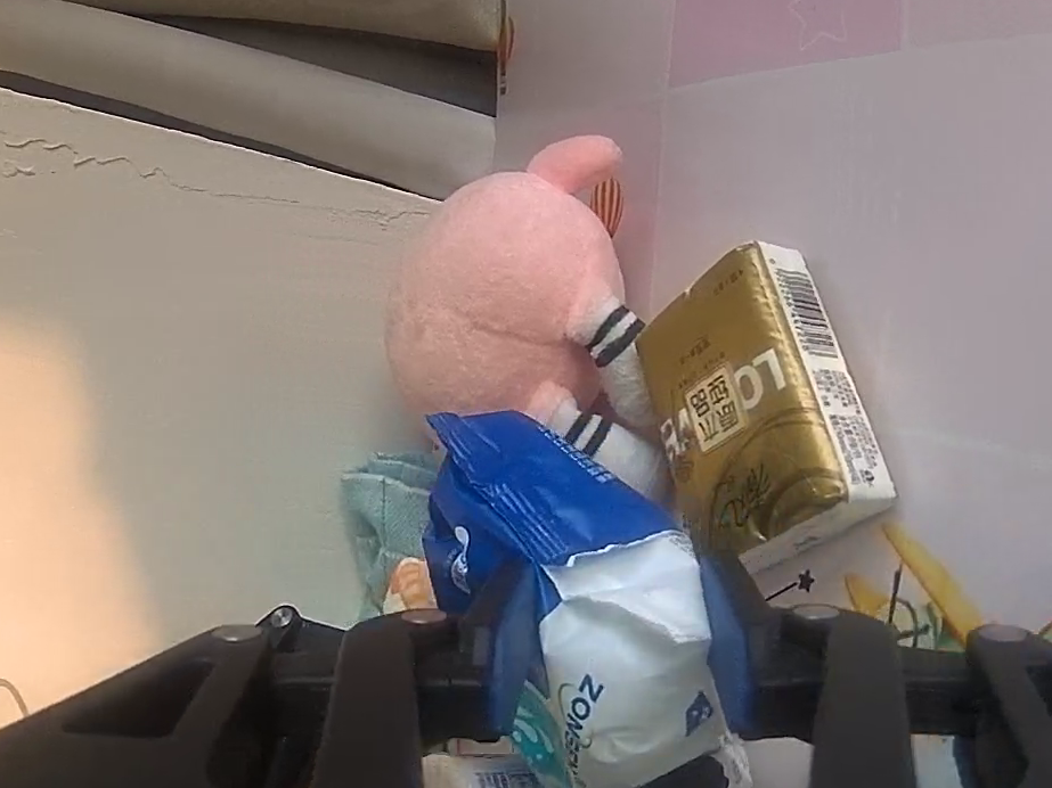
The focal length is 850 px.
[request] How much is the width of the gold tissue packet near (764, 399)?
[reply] Something like 5.8 centimetres.
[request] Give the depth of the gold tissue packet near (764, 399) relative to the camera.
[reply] The depth is 22.5 centimetres.
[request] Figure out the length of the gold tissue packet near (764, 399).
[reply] Somewhere around 8.4 centimetres.
